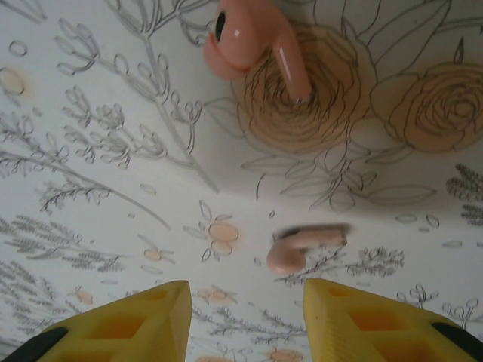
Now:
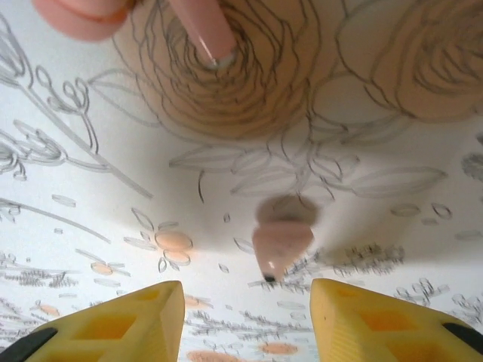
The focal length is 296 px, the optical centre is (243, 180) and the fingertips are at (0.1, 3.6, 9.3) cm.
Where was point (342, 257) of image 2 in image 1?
[355, 258]
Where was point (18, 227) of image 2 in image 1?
[99, 209]
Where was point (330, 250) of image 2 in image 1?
[347, 250]
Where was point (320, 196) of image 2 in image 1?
[345, 201]
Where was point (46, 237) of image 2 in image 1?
[118, 221]
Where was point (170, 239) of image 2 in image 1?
[221, 230]
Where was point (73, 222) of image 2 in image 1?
[147, 208]
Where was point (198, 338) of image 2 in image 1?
[212, 340]
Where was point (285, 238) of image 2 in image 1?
[314, 236]
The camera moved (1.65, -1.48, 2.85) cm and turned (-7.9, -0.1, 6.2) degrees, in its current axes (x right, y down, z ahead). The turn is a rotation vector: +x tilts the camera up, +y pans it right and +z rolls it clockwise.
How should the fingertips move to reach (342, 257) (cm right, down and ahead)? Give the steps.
In image 1: (355, 258)
Lens distortion: small
With the camera's turn undone = (355, 258) rotated by (7.9, 0.1, -6.2) degrees = (358, 204)
Disparity in y = 204 - 257 = -53 px
Pixels from centre = 204 - 180 = 24 px
Depth = (focal length · move down - pixels from centre · move ahead) / disparity = (296 · (-1.48) - 24 · 2.85) / (-53) = (-438.08 - 68.4) / (-53) = -506.48 / (-53) = 9.6 cm
Right of the camera = (x - centre x) · depth / focal length = (342 - 243) · 9.6 / 296 = 3.2 cm
Down from the camera = (y - centre y) · depth / focal length = (257 - 180) · 9.6 / 296 = 2.5 cm
From the fingertips = (right, down, depth) - fingertips = (3.2, 2.5, 9.6) - (0.1, 3.6, 9.3) = (3.1, -1.1, 0.3) cm
Is that point where the fingertips would close? maybe
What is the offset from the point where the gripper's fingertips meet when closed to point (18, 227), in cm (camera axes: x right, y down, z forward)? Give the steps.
In image 1: (99, 209)
Lens distortion: small
With the camera's turn undone = (99, 209) rotated by (7.9, 0.1, -6.2) degrees = (102, 183)
Disparity in x = 102 - 18 = 84 px
Pixels from centre = 102 - 243 = -141 px
Depth = (focal length · move right - pixels from centre · move ahead) / disparity = (296 · 1.65 - (-141) · 2.85) / 84 = (488.4 - (-401.85)) / 84 = 890.25 / 84 = 10.6 cm
Right of the camera = (x - centre x) · depth / focal length = (18 - 243) · 10.6 / 296 = -8.1 cm
Down from the camera = (y - centre y) · depth / focal length = (227 - 180) · 10.6 / 296 = 1.7 cm
From the fingertips = (right, down, depth) - fingertips = (-8.1, 1.7, 10.6) - (0.1, 3.6, 9.3) = (-8.2, -1.9, 1.3) cm
Is that point where the fingertips would close? no
